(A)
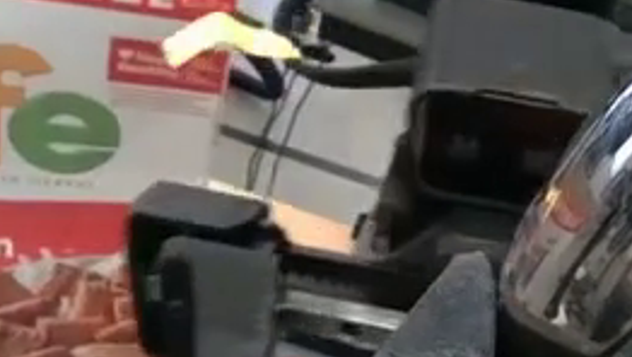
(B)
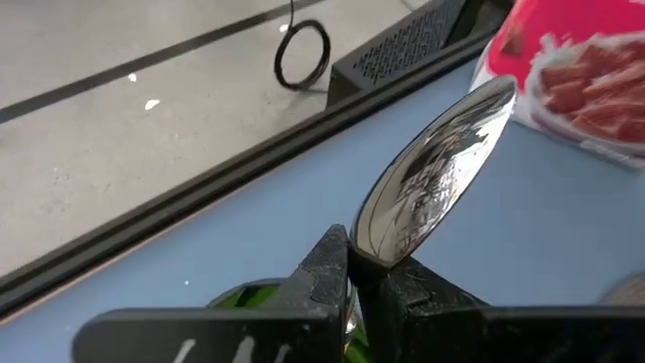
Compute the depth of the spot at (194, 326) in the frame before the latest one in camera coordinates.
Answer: Roughly 20.4 cm from the viewpoint.
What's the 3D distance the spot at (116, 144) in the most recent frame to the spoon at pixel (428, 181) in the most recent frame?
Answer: Roughly 134.1 cm.
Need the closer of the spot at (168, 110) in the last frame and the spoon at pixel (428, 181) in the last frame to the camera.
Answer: That's the spoon at pixel (428, 181) in the last frame.
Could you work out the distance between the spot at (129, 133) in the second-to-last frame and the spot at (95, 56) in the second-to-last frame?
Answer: Around 4.7 cm.
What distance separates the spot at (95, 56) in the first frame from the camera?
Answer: I'd say 37.0 cm.
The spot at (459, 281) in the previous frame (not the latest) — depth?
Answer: It's roughly 9.3 cm from the lens.
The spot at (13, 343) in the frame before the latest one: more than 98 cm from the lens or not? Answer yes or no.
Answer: No
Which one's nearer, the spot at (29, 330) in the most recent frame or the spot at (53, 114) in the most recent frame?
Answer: The spot at (29, 330) in the most recent frame is closest.
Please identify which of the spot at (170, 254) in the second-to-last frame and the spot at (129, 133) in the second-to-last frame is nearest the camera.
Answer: The nearer one is the spot at (170, 254) in the second-to-last frame.
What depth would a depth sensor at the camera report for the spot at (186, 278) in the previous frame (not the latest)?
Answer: That's 20.4 cm.
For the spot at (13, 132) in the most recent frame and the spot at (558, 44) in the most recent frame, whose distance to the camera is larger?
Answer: It would be the spot at (13, 132) in the most recent frame.
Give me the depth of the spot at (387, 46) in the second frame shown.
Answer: Estimated at 76.4 cm.
